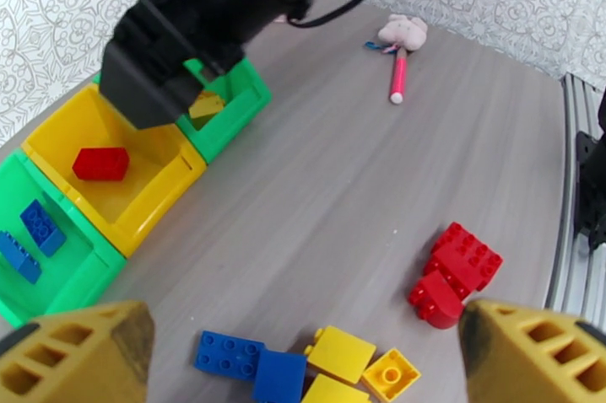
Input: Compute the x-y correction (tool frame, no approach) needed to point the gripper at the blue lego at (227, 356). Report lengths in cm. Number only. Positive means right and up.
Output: [-5.3, -14.5]
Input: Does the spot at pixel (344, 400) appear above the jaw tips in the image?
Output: Nope
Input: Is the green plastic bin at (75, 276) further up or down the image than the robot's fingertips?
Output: Up
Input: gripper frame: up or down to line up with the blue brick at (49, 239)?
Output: down
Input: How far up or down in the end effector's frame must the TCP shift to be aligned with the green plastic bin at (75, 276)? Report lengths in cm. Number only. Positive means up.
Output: -10.8
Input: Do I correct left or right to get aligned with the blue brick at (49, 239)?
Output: left
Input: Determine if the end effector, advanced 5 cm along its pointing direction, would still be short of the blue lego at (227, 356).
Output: Yep
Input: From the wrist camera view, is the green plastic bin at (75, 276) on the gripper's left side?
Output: Yep
